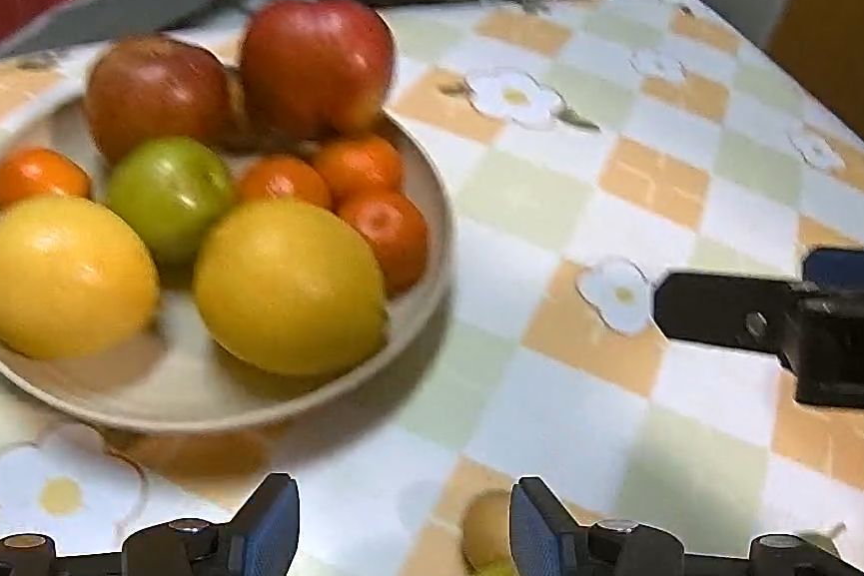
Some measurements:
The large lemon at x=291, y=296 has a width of 6.1cm.
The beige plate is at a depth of 24.8cm.
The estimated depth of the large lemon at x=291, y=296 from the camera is 22.5cm.
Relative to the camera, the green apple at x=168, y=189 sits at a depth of 25.0cm.
